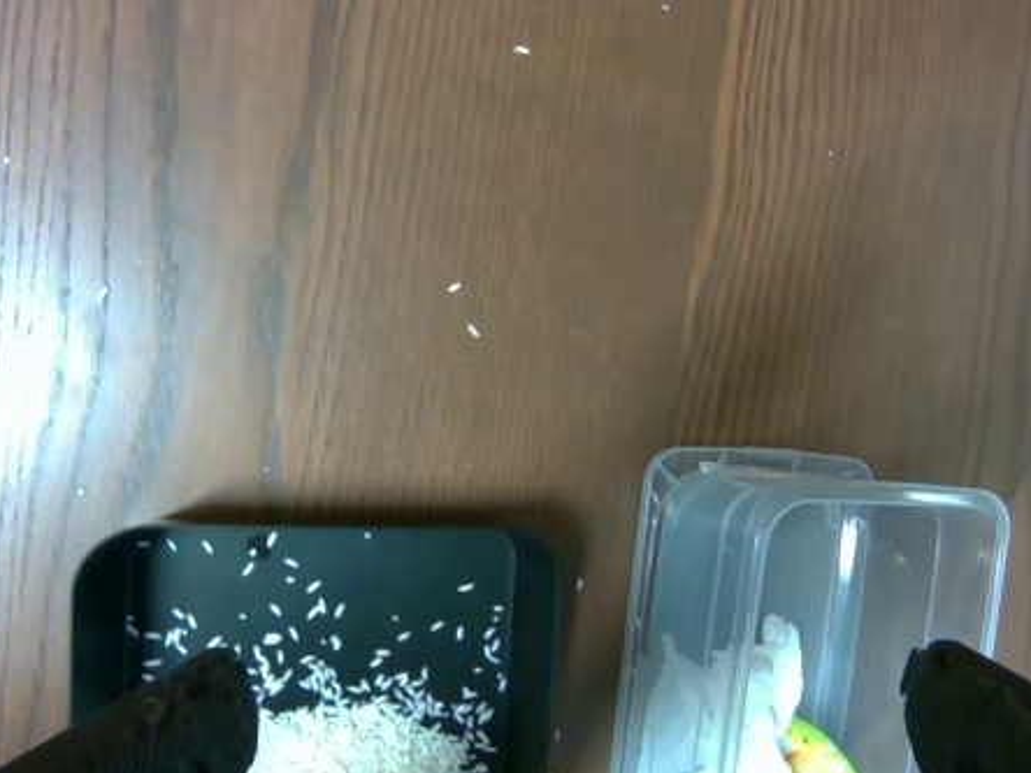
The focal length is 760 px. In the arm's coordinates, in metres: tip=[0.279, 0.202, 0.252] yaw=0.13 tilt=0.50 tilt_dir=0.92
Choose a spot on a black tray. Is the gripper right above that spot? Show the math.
Black tray: pixel (119, 607)
Going straight down, the gripper lands at: (364, 432)
Error right in the picture ~ -0.101 m
Error up in the picture ~ -0.070 m
Picture right, in the arm's axes = (cos(yaw), sin(yaw)) = (cos(0.13), sin(0.13)) = (0.992, 0.130)
Picture up, in the arm's axes = (-sin(yaw), cos(yaw)) = (-0.130, 0.992)
Move = error right * picture right + error up * picture up = -0.101 * (0.992, 0.130) + (-0.070) * (-0.130, 0.992) = (-0.091, -0.083) m
New position = tip + move = (0.279, 0.202) + (-0.091, -0.083) = (0.188, 0.119) m
Distance to move = sqrt((-0.091)**2 + (-0.083)**2) = 0.123 m
Lined up (within 0.02 m)? 0.123 >= 0.02, so no
